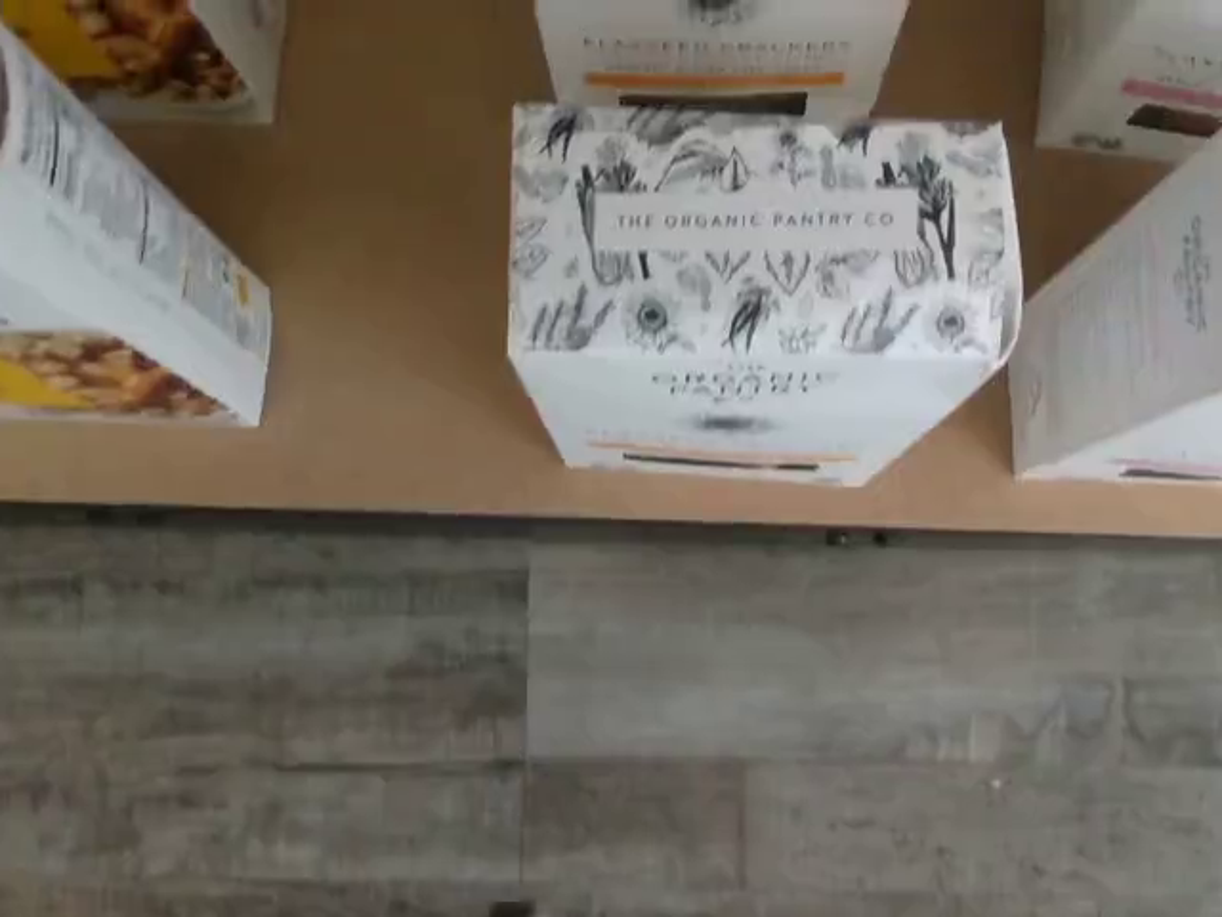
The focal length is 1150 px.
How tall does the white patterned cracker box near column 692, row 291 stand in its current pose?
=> about 193 millimeters
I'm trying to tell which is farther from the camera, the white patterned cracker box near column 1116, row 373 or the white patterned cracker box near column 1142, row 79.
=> the white patterned cracker box near column 1142, row 79
